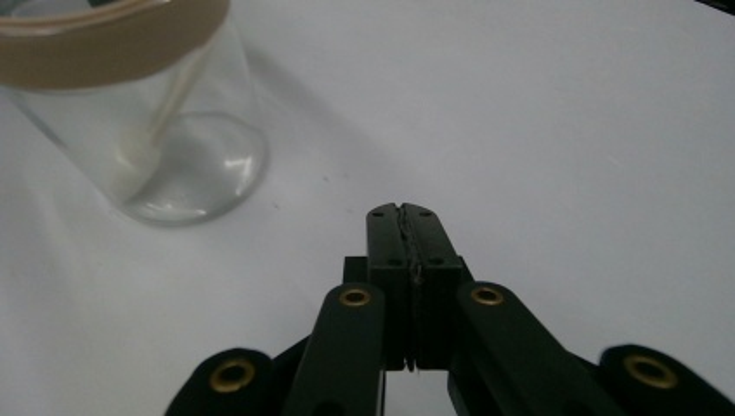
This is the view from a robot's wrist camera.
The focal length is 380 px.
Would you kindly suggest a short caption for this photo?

Black gripper near a clear container

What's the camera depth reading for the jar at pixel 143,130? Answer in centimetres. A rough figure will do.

20 cm.

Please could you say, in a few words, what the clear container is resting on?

A plain white surface

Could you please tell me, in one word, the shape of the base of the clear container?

Round

